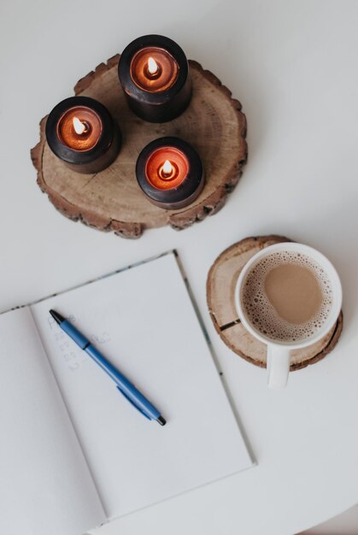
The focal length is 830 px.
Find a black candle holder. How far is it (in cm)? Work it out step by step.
Location: (155, 97)
Edge pixels: (144, 36), (166, 120)
Span in the image = sqrt((166 - 144)^2 + (120 - 36)^2) = 87 px
True span ≈ 7.2 cm
Distance = focal length * true span / span in the image = 830 * 7.2 / 87 = 68.7 cm
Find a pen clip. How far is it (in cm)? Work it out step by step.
Location: (132, 402)
Edge pixels: (116, 385), (149, 419)
Span in the image = sqrt((149 - 116)^2 + (419 - 385)^2) = 47 px
True span ≈ 4.2 cm
Distance = focal length * true span / span in the image = 830 * 4.2 / 47 = 74.2 cm
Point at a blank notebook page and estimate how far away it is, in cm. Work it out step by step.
Location: (157, 369)
Edge pixels: (106, 277), (178, 492)
Span in the image = sqrt((178 - 106)^2 + (492 - 277)^2) = 227 px
True span ≈ 20.0 cm
Distance = focal length * true span / span in the image = 830 * 20.0 / 227 = 73.1 cm
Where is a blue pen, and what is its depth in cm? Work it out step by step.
Location: (110, 371)
Edge pixels: (50, 310), (163, 425)
Span in the image = sqrt((163 - 50)^2 + (425 - 310)^2) = 161 px
True span ≈ 14.0 cm
Distance = focal length * true span / span in the image = 830 * 14.0 / 161 = 72.2 cm
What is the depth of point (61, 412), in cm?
72.4
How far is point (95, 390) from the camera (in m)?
0.733
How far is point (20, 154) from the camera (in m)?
0.752
